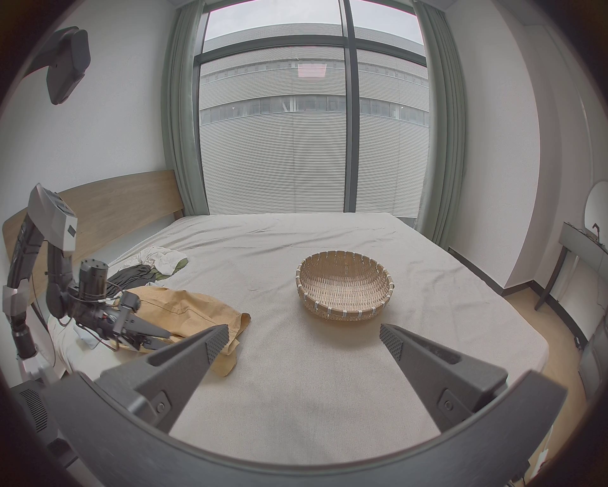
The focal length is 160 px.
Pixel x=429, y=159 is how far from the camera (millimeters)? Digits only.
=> 1100
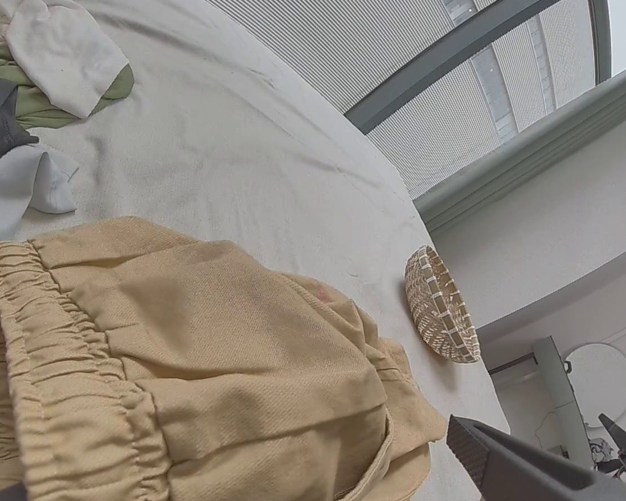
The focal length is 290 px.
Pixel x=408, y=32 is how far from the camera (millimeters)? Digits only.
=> 1139
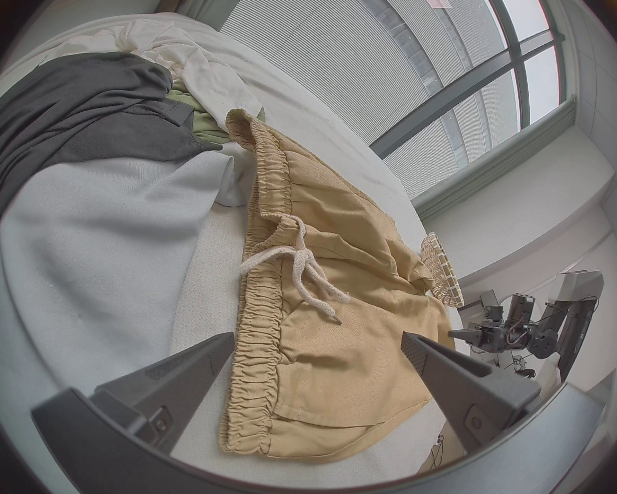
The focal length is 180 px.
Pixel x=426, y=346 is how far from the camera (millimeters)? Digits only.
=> 71
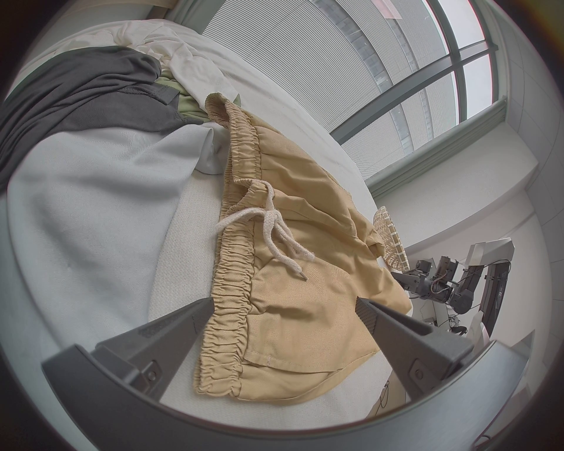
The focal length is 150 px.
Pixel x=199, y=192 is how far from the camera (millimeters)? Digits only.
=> 132
